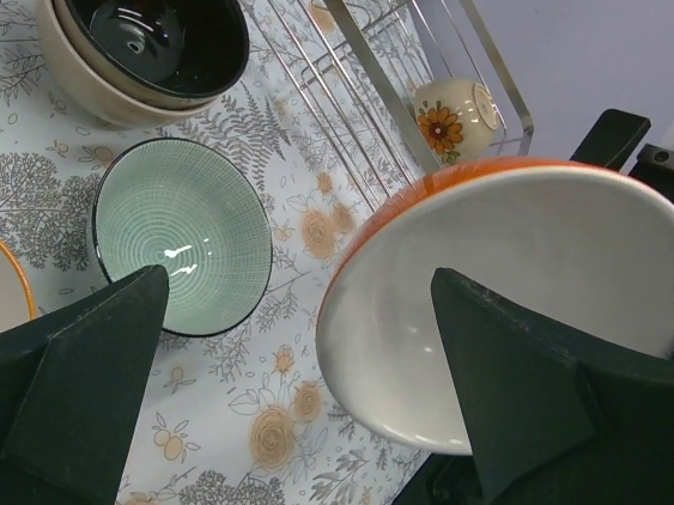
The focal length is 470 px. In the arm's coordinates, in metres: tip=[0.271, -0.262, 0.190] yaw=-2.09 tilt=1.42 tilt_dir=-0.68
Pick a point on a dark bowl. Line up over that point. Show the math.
Dark bowl: pixel (157, 14)
Where the gripper would land: (298, 278)
Gap right in the image ~ -0.020 m
Gap up in the image ~ 0.199 m
Image right, in the arm's axes = (cos(yaw), sin(yaw)) = (cos(-2.09), sin(-2.09)) = (-0.496, -0.868)
Image up, in the arm's axes = (-sin(yaw), cos(yaw)) = (0.868, -0.496)
Move = gap right * image right + gap up * image up = -0.020 * (-0.496, -0.868) + 0.199 * (0.868, -0.496) = (0.183, -0.081) m
Goal = tip + move = (0.271, -0.262) + (0.183, -0.081) = (0.454, -0.343) m
Length of the move = sqrt(0.183**2 + (-0.081)**2) = 0.200 m
Already lined up (within 0.02 m)? 0.200 >= 0.02, so no
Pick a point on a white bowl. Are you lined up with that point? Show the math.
White bowl: pixel (577, 242)
Where the gripper would land: (298, 278)
Gap right in the image ~ 0.059 m
Gap up in the image ~ 0.010 m
Image right, in the arm's axes = (cos(yaw), sin(yaw)) = (cos(-2.09), sin(-2.09)) = (-0.496, -0.868)
Image up, in the arm's axes = (-sin(yaw), cos(yaw)) = (0.868, -0.496)
Move = gap right * image right + gap up * image up = 0.059 * (-0.496, -0.868) + 0.010 * (0.868, -0.496) = (-0.021, -0.056) m
Goal = tip + move = (0.271, -0.262) + (-0.021, -0.056) = (0.250, -0.318) m
Length of the move = sqrt((-0.021)**2 + (-0.056)**2) = 0.060 m
Lined up (within 0.02 m)? 0.060 >= 0.02, so no
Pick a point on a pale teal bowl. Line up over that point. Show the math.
Pale teal bowl: pixel (177, 208)
Where the gripper would land: (298, 278)
Gap right in the image ~ 0.026 m, ignoring height (the point only appears left of the landing spot because of the viewpoint)
Gap up in the image ~ 0.085 m
Image right, in the arm's axes = (cos(yaw), sin(yaw)) = (cos(-2.09), sin(-2.09)) = (-0.496, -0.868)
Image up, in the arm's axes = (-sin(yaw), cos(yaw)) = (0.868, -0.496)
Move = gap right * image right + gap up * image up = 0.026 * (-0.496, -0.868) + 0.085 * (0.868, -0.496) = (0.061, -0.065) m
Goal = tip + move = (0.271, -0.262) + (0.061, -0.065) = (0.332, -0.327) m
Length of the move = sqrt(0.061**2 + (-0.065)**2) = 0.089 m
Already lined up (within 0.02 m)? 0.089 >= 0.02, so no
